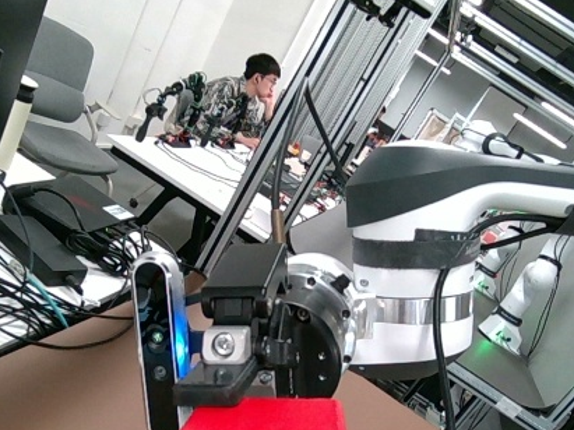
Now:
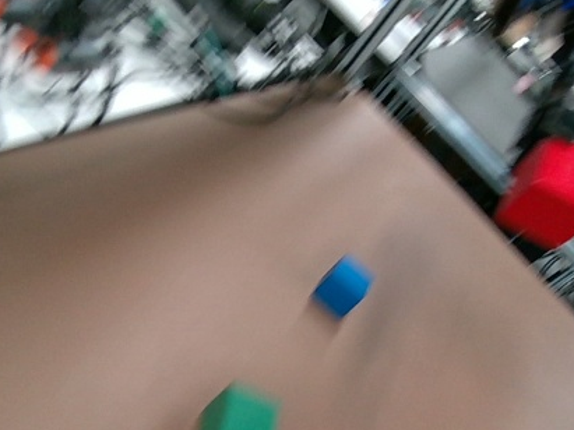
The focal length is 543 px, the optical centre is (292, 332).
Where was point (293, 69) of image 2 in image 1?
hidden
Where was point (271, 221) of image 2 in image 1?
out of view
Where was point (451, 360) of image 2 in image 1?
out of view
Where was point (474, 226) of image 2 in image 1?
[352, 390]
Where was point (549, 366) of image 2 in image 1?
out of view
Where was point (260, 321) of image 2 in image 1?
out of view
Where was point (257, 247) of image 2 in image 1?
out of view
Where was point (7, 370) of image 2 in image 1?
out of view
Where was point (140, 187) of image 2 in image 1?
out of view
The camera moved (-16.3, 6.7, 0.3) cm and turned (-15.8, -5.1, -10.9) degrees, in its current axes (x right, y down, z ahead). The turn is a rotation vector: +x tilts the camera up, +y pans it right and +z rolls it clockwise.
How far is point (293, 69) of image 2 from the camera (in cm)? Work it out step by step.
Same point in image 1: hidden, so can't triangulate
Estimated depth ~ 109.1 cm
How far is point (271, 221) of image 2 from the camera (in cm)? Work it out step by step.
Same point in image 1: out of view, so can't triangulate
Estimated depth ~ 73.4 cm
